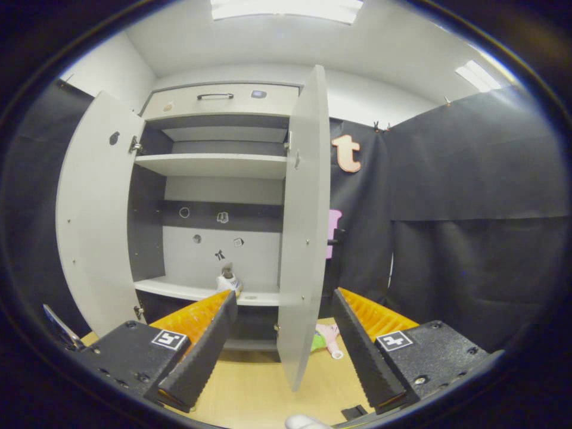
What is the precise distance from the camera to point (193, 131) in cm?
58.5

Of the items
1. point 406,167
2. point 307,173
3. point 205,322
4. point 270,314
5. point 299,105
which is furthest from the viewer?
point 406,167

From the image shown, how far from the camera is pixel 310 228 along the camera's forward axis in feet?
0.866

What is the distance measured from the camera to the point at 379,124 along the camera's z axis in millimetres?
1134

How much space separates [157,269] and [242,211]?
452mm

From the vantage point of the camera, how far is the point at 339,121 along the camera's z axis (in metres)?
1.100

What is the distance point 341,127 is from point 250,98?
0.824 meters

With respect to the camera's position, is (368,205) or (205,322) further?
(368,205)

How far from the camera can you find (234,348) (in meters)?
0.442

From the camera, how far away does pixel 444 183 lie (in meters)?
0.703

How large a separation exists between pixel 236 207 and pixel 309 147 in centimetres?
53.2

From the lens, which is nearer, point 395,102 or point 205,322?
point 205,322

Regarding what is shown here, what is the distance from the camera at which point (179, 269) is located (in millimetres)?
699

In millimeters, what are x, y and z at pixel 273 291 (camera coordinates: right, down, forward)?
(-43, 313, 638)

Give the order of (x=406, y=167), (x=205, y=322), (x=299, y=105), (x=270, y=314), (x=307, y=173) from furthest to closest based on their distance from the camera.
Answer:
(x=406, y=167) → (x=270, y=314) → (x=299, y=105) → (x=307, y=173) → (x=205, y=322)

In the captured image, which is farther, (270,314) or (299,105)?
(270,314)

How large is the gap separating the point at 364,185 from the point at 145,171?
1.120 meters

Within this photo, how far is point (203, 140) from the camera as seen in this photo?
70.2 cm

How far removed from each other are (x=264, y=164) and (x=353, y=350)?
1.772ft

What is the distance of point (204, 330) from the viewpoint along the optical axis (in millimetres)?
82

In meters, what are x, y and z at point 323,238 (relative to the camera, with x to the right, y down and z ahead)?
(0.047, 0.034, 0.234)

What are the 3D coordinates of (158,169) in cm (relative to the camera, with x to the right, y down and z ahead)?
(-45.5, -18.6, 55.6)

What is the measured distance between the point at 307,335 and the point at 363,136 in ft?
4.185
